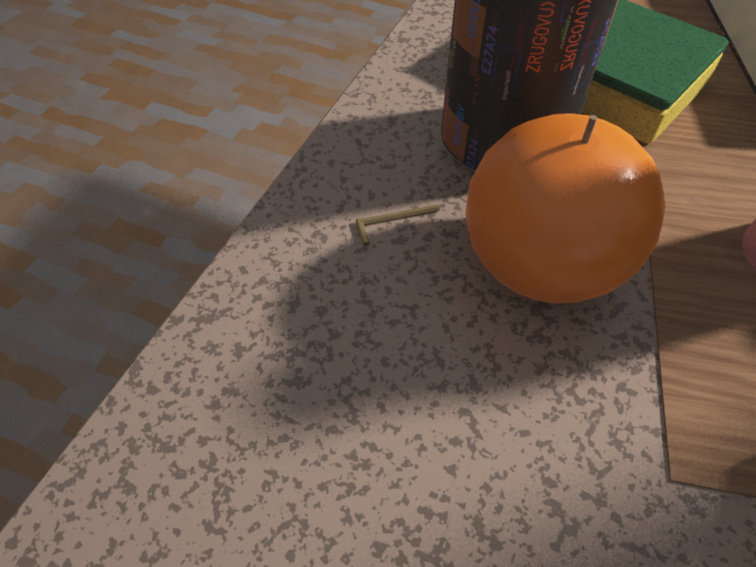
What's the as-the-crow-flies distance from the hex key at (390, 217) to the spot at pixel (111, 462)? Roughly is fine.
15 centimetres
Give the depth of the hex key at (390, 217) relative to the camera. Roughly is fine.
27 centimetres
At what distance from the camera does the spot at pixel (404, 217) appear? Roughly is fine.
28 centimetres
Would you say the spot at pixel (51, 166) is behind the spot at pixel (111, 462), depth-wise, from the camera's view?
Yes
